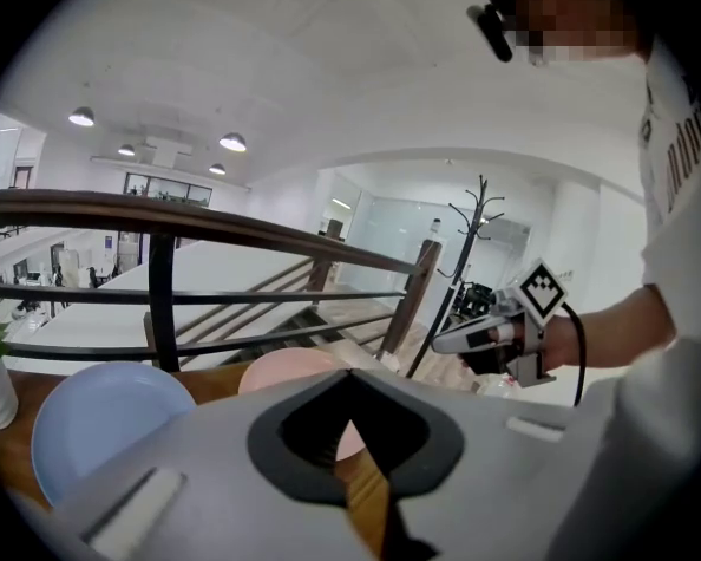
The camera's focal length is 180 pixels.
Find the depth of pixel 349,163.
Answer:
approx. 2.28 m
Pixel 315,160 is it farther from camera than pixel 257,143?
Answer:
nope
Compute the depth of pixel 310,248 in camera coordinates.
Answer:
approx. 0.56 m
What depth would a depth sensor at the camera report for pixel 277,286?
Answer:
approx. 2.09 m
What's farther from the viewpoint: pixel 254,288 or pixel 454,293?
Answer:
pixel 254,288
